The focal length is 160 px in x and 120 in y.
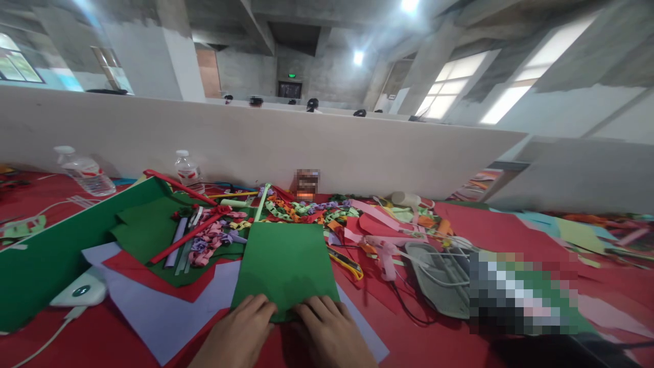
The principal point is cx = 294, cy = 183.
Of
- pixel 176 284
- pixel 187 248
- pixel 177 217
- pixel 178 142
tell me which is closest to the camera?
pixel 176 284

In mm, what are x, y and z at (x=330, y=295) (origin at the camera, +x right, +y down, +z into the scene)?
(75, 311, 334)

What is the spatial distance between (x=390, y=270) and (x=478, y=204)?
2.246 ft

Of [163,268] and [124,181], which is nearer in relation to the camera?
[163,268]

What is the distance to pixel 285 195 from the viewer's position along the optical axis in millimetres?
591

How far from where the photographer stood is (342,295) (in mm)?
334

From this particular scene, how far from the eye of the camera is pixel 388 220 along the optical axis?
565 millimetres

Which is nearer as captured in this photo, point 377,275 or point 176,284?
point 176,284

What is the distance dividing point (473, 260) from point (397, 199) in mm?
361

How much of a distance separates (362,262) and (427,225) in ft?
1.063

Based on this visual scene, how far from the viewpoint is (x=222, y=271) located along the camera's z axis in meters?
0.363

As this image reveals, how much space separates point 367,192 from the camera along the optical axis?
0.694 m

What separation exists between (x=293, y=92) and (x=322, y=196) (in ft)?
21.309

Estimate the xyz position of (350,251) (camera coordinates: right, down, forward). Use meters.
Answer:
(0.151, 0.248, 0.435)

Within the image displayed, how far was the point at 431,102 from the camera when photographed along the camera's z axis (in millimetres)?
4102

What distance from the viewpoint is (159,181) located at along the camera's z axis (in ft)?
1.706

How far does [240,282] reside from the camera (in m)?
0.340

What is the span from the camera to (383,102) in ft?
16.474

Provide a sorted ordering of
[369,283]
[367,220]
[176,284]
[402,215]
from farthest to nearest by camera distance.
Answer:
[402,215] → [367,220] → [369,283] → [176,284]

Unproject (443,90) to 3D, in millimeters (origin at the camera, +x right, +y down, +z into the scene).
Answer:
(3679, -2989, 3949)

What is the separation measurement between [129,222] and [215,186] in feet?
1.062

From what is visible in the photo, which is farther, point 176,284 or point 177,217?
point 177,217

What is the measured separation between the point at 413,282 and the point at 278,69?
641.1 centimetres
